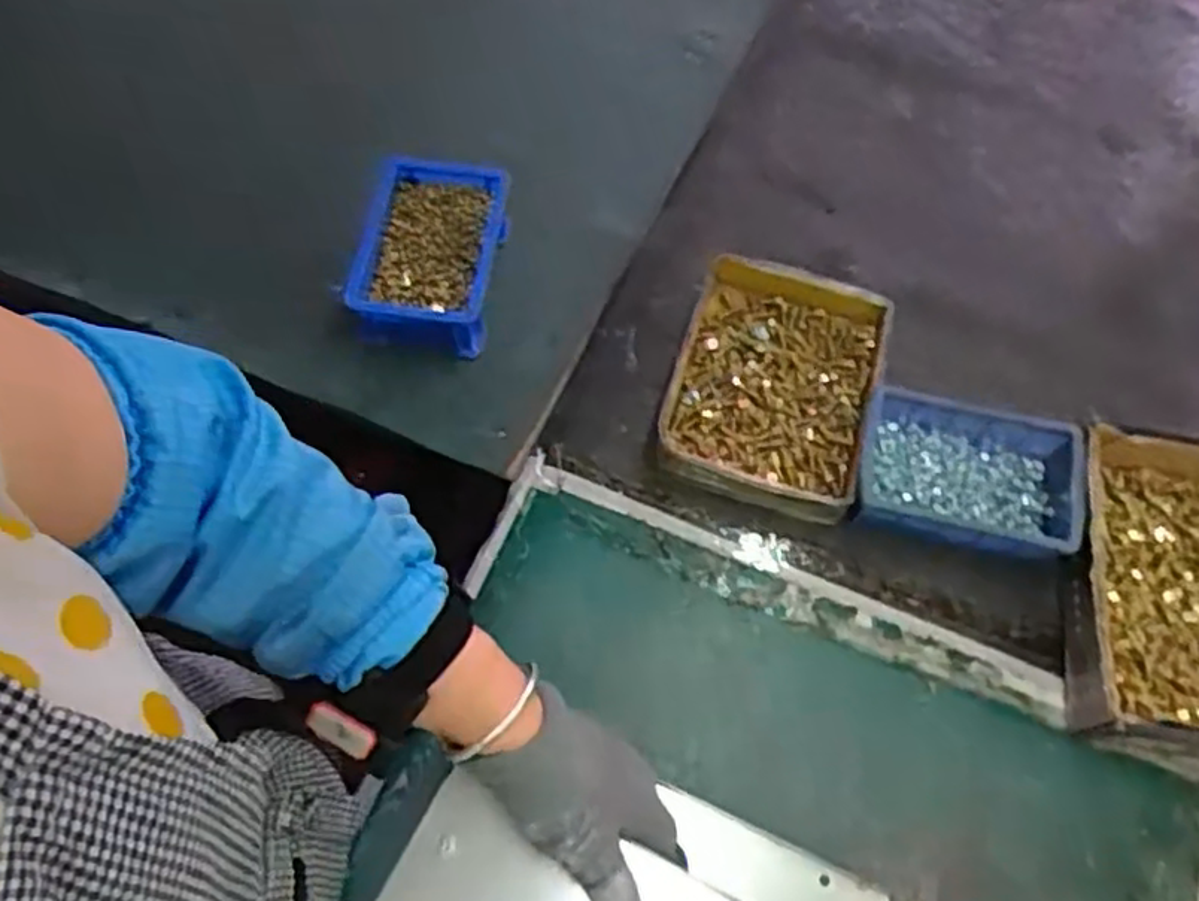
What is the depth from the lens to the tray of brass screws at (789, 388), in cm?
66.8
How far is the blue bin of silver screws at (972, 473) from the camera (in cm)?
62.8
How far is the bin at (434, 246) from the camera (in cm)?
70.4
